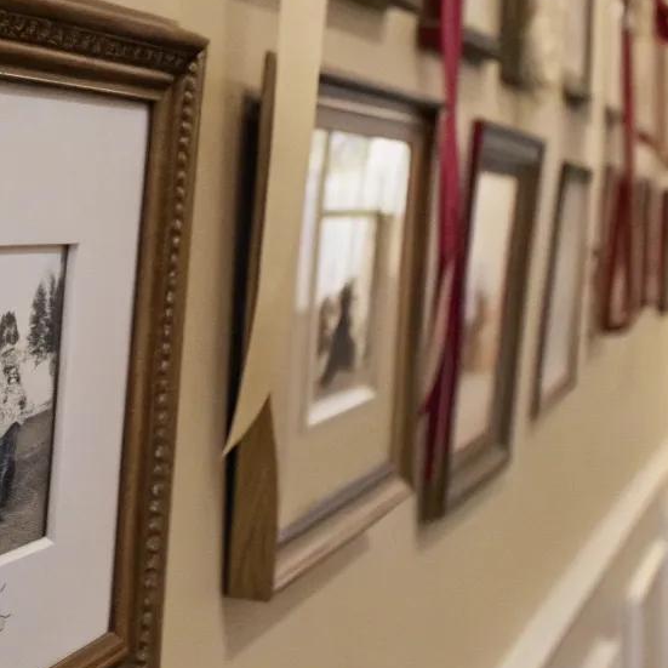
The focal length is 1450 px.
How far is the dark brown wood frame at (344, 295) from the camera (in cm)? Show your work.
Opposite edges: (272, 59), (245, 602)
True size ≈ 35.7 cm
Apparent size = √((272 − 245)² + (602 − 59)²) = 544 px
Distance from the camera = focal length × true size / apparent size = 1450 × 35.7 / 544 = 95.2 cm
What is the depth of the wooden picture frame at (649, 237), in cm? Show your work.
Opposite edges: (651, 180), (648, 309)
True size ≈ 27.3 cm
Apparent size = √((651 − 648)² + (309 − 180)²) = 129 px
Distance from the camera = focal length × true size / apparent size = 1450 × 27.3 / 129 = 306.9 cm
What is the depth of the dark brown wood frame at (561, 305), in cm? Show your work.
Opposite edges: (574, 164), (550, 409)
True size ≈ 33.5 cm
Apparent size = √((574 − 550)² + (409 − 164)²) = 246 px
Distance from the camera = focal length × true size / apparent size = 1450 × 33.5 / 246 = 197.5 cm
